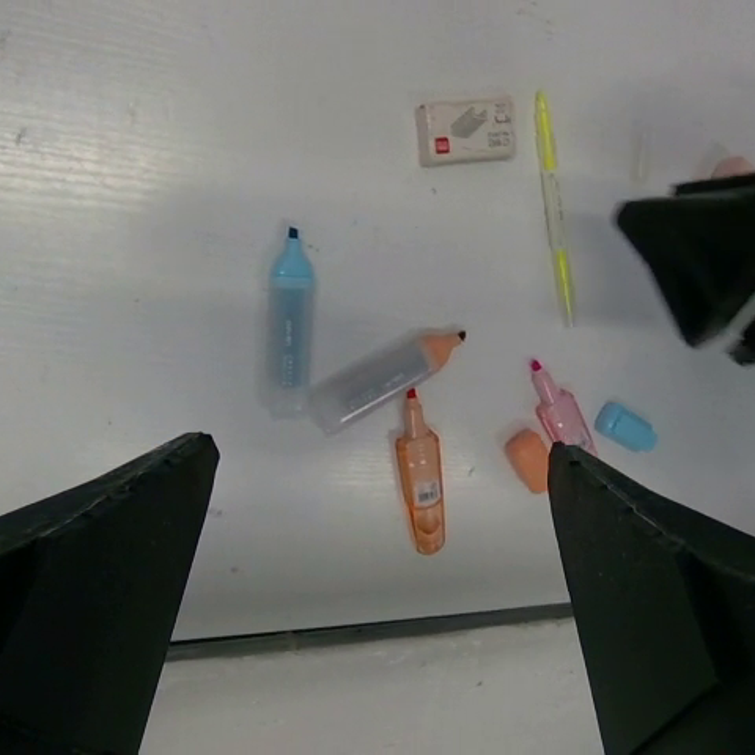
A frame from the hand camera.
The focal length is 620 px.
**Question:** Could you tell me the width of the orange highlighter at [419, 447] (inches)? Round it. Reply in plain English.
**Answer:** Around 1 inch, I'd say.

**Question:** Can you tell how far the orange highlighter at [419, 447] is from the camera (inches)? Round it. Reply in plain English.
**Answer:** The camera is 15 inches from the orange highlighter at [419, 447].

